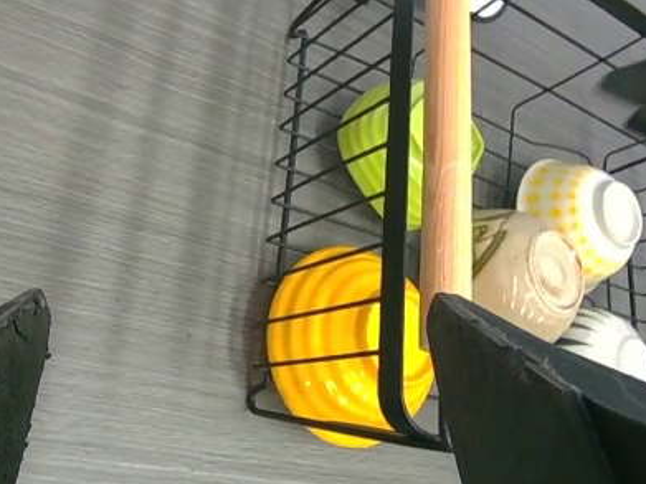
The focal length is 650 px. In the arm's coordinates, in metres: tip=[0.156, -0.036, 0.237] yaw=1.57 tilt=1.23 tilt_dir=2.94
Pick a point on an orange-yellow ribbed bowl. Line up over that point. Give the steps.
Orange-yellow ribbed bowl: at (329, 389)
Spot straight below the gripper: (31, 371)
Error right in the picture ≈ 0.146 m
Error up in the picture ≈ -0.008 m
Picture right, in the arm's axes = (cos(yaw), sin(yaw)) = (cos(1.57), sin(1.57)) = (0.001, 1.000)
Picture up, in the arm's axes = (-sin(yaw), cos(yaw)) = (-1.000, 0.001)
Move = error right × picture right + error up × picture up = 0.146 × (0.001, 1.000) + (-0.008) × (-1.000, 0.001) = (0.008, 0.146) m
Goal = tip + move = (0.156, -0.036) + (0.008, 0.146) = (0.164, 0.110) m
Distance to move = √(0.008² + 0.146²) = 0.146 m
Already lined up (within 0.02 m)? 0.146 ≥ 0.02, so no
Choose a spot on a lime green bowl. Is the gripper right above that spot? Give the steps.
Lime green bowl: at (362, 132)
Spot straight below the gripper: (31, 371)
Error right in the picture ≈ 0.192 m
Error up in the picture ≈ 0.163 m
Picture right, in the arm's axes = (cos(yaw), sin(yaw)) = (cos(1.57), sin(1.57)) = (0.001, 1.000)
Picture up, in the arm's axes = (-sin(yaw), cos(yaw)) = (-1.000, 0.001)
Move = error right × picture right + error up × picture up = 0.192 × (0.001, 1.000) + 0.163 × (-1.000, 0.001) = (-0.163, 0.192) m
Goal = tip + move = (0.156, -0.036) + (-0.163, 0.192) = (-0.007, 0.156) m
Distance to move = √((-0.163)² + 0.192²) = 0.252 m
Lined up (within 0.02 m)? 0.252 ≥ 0.02, so no
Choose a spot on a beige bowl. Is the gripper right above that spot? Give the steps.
Beige bowl: at (527, 265)
Spot straight below the gripper: (31, 371)
Error right in the picture ≈ 0.293 m
Error up in the picture ≈ 0.074 m
Picture right, in the arm's axes = (cos(yaw), sin(yaw)) = (cos(1.57), sin(1.57)) = (0.001, 1.000)
Picture up, in the arm's axes = (-sin(yaw), cos(yaw)) = (-1.000, 0.001)
Move = error right × picture right + error up × picture up = 0.293 × (0.001, 1.000) + 0.074 × (-1.000, 0.001) = (-0.074, 0.293) m
Goal = tip + move = (0.156, -0.036) + (-0.074, 0.293) = (0.082, 0.257) m
Distance to move = √((-0.074)² + 0.293²) = 0.302 m
Lined up (within 0.02 m)? 0.302 ≥ 0.02, so no
